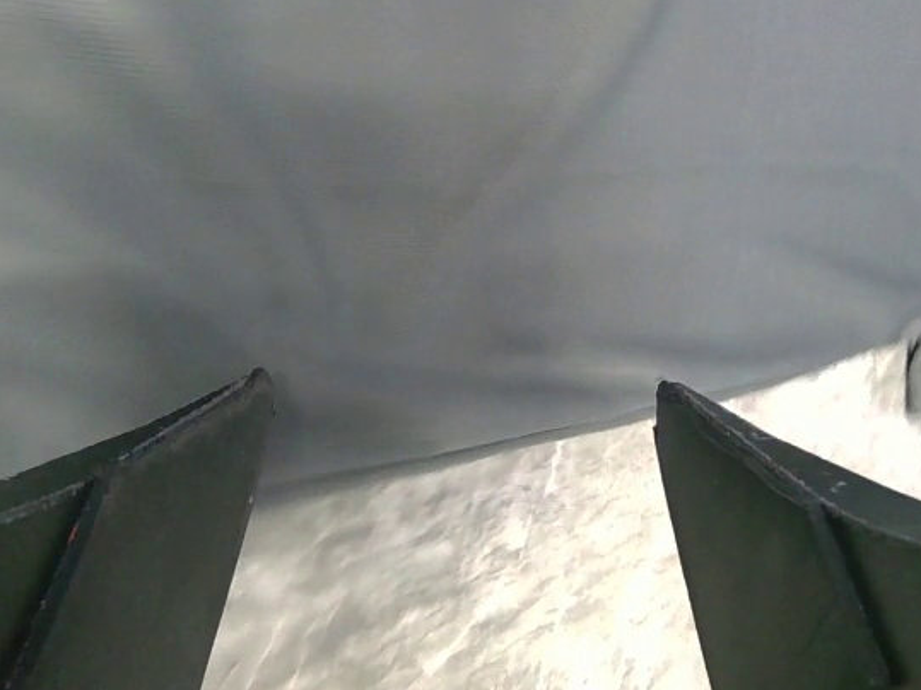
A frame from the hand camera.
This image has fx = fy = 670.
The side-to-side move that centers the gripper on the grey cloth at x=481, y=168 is 0.003 m right.
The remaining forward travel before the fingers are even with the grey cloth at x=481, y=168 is 0.069 m.
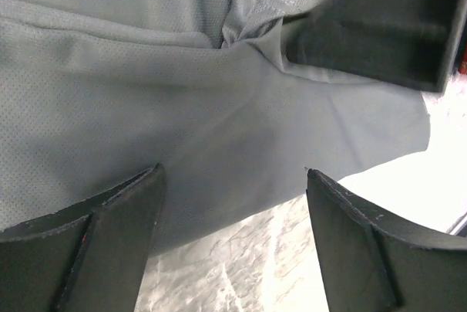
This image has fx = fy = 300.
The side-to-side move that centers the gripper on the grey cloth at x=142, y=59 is 0.042 m left.
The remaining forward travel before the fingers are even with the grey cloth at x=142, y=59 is 0.036 m.
